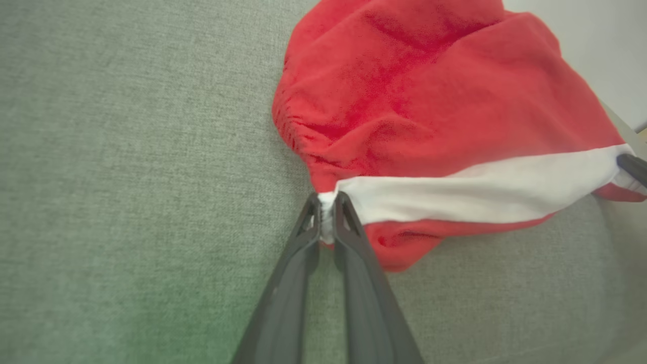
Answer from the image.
What's the depth to the spot at pixel (291, 153)?
a: 125 millimetres
b: 58 millimetres
a
Identify whichever of the spot at pixel (285, 235) and the spot at pixel (273, 122) lies farther from the camera.
a: the spot at pixel (273, 122)
b: the spot at pixel (285, 235)
a
How far is the spot at pixel (109, 320) to the spot at pixel (140, 339)?
a: 27 millimetres
b: 13 millimetres
b
Let me know the depth of the spot at pixel (269, 34).
a: 70 millimetres
b: 106 millimetres
c: 47 millimetres
d: 160 millimetres
d
